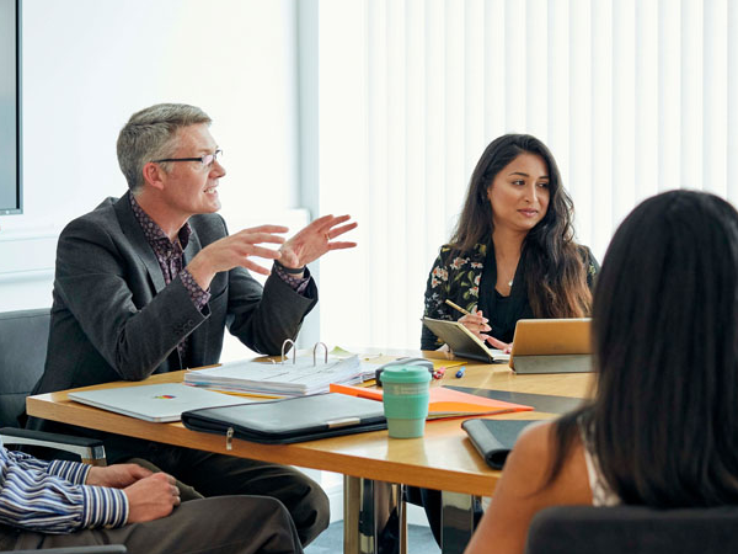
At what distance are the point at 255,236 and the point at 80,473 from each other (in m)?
0.65

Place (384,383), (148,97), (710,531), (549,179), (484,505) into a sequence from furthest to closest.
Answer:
(148,97) > (549,179) > (484,505) > (384,383) > (710,531)

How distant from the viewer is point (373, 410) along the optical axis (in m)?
2.24

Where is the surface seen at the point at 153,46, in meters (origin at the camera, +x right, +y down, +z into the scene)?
(-0.70, -0.75, 4.18)

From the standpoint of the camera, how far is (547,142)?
4.31 meters

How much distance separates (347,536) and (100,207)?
1.05 meters

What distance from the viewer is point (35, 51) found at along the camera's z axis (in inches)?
150

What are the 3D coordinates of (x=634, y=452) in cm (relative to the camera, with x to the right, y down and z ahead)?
(28, 19, 134)

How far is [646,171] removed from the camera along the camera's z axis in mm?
4098

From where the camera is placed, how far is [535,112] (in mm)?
4333

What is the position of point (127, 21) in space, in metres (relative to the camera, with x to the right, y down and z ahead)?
(-0.77, -0.81, 4.09)

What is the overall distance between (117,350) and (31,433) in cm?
25

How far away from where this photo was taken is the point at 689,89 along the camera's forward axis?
3969 millimetres

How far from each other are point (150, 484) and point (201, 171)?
3.37 ft

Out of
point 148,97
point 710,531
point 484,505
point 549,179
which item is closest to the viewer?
point 710,531

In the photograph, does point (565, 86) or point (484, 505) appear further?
point (565, 86)

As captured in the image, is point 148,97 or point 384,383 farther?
point 148,97

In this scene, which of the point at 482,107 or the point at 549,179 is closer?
the point at 549,179

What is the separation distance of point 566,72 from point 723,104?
57 centimetres

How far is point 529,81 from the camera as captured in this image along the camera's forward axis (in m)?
4.34

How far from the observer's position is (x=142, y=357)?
2701 millimetres

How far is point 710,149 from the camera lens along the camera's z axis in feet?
12.9

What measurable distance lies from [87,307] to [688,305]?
1.72 meters
